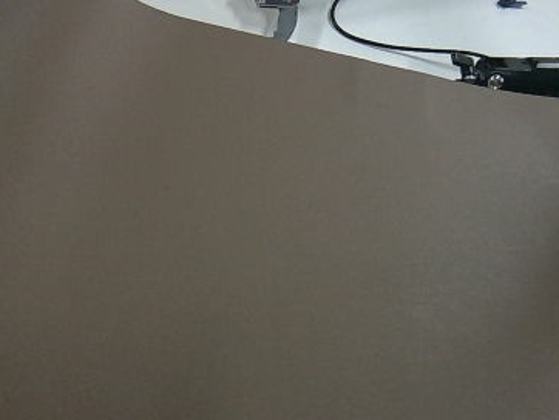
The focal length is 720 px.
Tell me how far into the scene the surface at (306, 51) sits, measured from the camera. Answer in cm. 39.5 centimeters, roughly.
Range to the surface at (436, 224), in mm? Roughly 336 millimeters from the viewpoint.
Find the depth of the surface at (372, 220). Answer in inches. Around 13.1 inches.
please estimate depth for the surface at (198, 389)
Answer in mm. I'd estimate 270 millimeters.
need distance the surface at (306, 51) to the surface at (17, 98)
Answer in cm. Just about 15.0 centimeters.
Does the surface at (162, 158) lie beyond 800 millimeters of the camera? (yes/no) no
